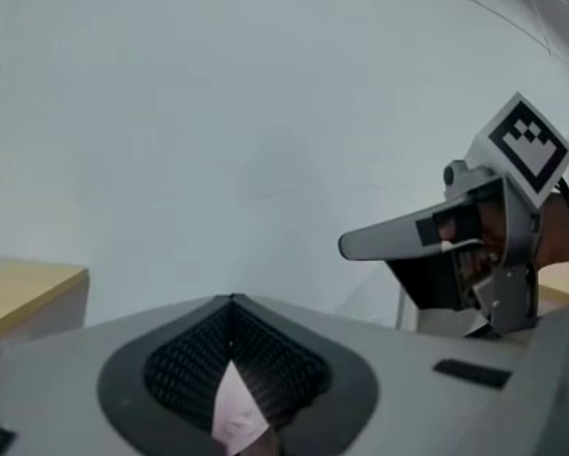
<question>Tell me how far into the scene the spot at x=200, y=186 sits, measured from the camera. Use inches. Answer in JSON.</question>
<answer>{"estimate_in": 28.5}</answer>
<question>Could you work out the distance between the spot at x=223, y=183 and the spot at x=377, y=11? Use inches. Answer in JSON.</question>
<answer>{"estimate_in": 40.1}</answer>
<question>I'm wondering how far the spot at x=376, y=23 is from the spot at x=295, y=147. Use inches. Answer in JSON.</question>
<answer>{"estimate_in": 27.2}</answer>
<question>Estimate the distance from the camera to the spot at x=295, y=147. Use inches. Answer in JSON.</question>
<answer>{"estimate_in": 30.9}</answer>
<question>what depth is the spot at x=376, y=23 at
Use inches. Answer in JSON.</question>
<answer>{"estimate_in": 29.9}</answer>
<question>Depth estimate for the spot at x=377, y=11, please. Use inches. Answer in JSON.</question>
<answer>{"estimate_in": 29.5}</answer>
